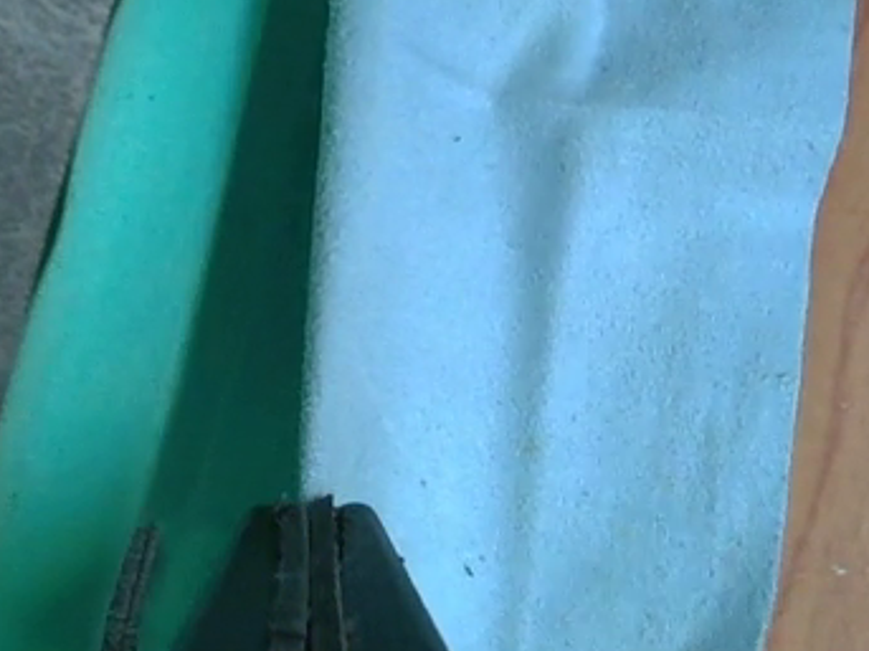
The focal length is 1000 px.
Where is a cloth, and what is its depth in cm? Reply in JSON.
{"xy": [591, 24], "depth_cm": 13.9}
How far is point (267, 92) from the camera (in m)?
0.142
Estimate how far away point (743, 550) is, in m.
0.120
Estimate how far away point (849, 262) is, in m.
0.133
